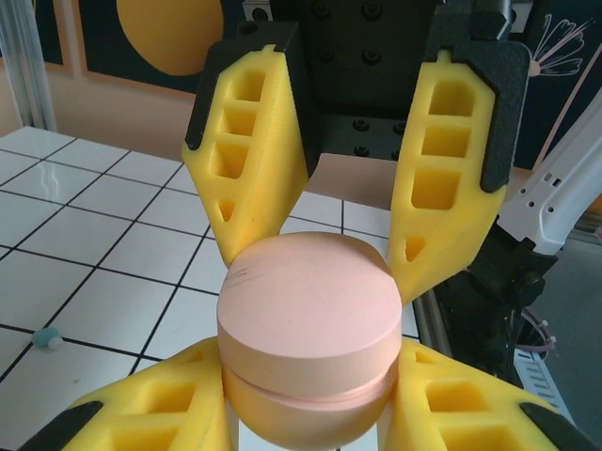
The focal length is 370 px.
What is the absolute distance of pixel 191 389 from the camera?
0.069 meters

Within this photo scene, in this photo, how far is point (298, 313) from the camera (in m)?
0.071

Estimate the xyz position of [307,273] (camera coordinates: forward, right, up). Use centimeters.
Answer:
(8.3, 0.2, -1.0)

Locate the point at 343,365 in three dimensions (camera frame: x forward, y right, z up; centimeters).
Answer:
(6.4, 0.8, -2.4)

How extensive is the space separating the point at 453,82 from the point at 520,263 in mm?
351

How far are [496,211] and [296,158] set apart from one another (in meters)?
0.070

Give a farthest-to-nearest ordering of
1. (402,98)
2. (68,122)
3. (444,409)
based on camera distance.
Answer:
1. (68,122)
2. (402,98)
3. (444,409)

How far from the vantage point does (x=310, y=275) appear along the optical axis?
0.268ft

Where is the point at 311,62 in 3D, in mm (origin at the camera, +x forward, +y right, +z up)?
(132, 5, 59)

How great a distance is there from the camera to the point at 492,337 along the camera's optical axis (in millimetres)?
454

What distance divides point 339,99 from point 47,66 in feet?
2.437

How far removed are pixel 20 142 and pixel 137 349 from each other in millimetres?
488

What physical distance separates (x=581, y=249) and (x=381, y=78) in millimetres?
768

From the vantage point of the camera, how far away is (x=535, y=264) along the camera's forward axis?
38.3 centimetres

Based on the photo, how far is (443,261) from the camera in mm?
89

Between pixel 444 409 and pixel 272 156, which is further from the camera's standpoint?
pixel 272 156

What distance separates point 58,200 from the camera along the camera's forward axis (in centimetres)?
52.4

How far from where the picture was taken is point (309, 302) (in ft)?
0.243

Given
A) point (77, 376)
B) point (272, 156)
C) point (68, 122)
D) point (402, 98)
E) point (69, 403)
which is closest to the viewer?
point (272, 156)

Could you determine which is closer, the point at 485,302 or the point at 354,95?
the point at 354,95

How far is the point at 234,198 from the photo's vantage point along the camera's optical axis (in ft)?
0.333

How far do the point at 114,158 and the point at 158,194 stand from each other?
135mm

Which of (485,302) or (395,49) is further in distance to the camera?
(485,302)
